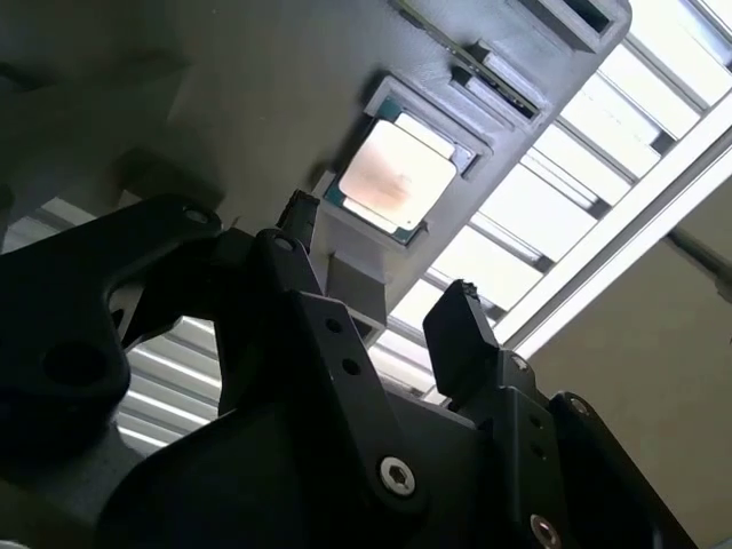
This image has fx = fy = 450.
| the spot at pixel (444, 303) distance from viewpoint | 15 cm |
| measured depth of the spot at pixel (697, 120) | 21 cm |
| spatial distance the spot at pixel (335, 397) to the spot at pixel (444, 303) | 9 cm |
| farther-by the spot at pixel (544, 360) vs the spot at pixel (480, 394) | 126 cm |
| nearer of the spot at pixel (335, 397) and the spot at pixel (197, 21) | the spot at pixel (335, 397) |
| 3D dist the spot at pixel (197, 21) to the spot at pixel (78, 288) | 15 cm |
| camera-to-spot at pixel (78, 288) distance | 7 cm |
